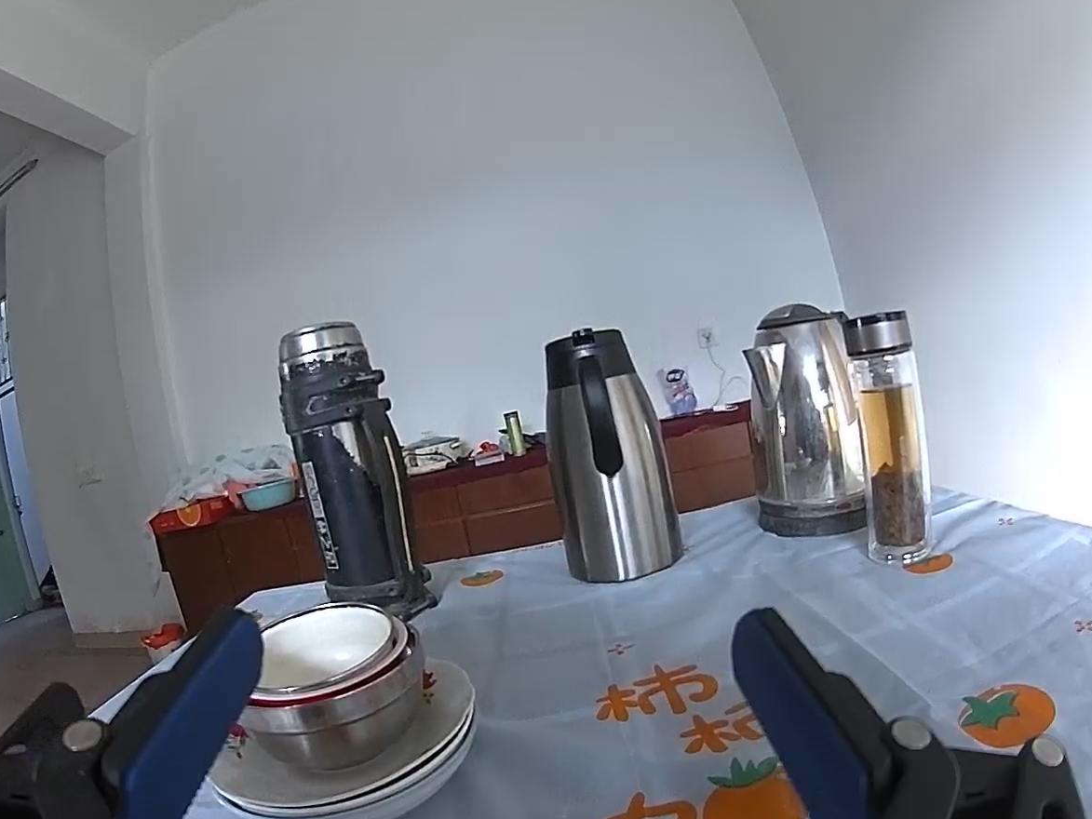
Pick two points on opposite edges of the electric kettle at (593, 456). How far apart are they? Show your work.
Actual size ≈ 12.3 cm
Endpoints: (549, 465), (662, 443)
Size in pixels = sqrt((662 - 549)^2 + (465 - 443)^2) = 115 px
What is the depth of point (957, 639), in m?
0.262
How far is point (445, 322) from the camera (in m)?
2.653
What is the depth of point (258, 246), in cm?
272.6
